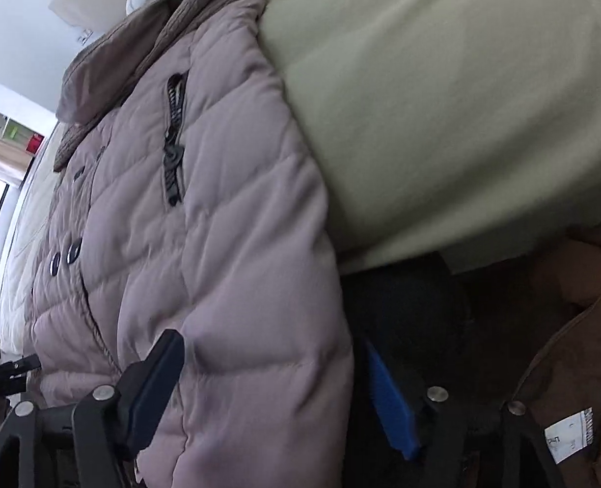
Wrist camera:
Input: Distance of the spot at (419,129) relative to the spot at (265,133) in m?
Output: About 0.067 m.
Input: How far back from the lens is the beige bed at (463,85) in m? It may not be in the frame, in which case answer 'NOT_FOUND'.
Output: About 0.092 m.
